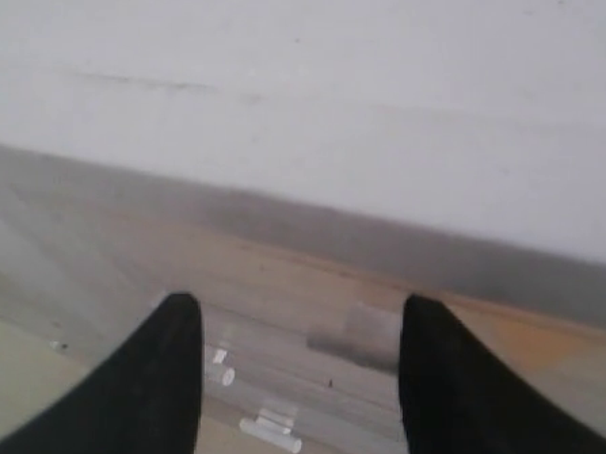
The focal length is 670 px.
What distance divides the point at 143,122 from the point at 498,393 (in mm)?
73

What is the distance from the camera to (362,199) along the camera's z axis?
9.2 centimetres

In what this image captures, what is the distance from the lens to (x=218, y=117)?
4.39 inches

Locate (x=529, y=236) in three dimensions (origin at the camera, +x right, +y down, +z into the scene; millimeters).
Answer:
(27, 1, 81)

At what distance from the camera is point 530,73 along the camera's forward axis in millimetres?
94

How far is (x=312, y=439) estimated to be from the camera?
11.81 inches

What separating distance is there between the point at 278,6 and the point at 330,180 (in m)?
0.048

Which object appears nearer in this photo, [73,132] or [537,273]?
[537,273]

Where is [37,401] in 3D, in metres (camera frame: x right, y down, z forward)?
(-0.150, 0.098, 0.393)

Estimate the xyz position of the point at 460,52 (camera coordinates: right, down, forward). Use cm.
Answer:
(2.4, -2.7, 10.1)

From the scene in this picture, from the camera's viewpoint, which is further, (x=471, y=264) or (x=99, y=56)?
(x=99, y=56)

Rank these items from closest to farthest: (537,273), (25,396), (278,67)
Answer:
(537,273) → (278,67) → (25,396)

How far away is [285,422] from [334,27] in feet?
0.667

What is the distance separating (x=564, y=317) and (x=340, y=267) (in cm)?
3.3

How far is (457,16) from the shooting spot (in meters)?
0.106

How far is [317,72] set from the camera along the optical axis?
11.0cm

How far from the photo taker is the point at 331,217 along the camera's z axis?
9.5 centimetres

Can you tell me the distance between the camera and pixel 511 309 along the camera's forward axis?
0.090m

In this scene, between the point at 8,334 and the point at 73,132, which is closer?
the point at 73,132

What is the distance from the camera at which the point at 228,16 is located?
130 mm

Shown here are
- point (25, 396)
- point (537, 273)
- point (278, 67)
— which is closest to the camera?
point (537, 273)

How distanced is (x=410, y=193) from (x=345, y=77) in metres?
0.027
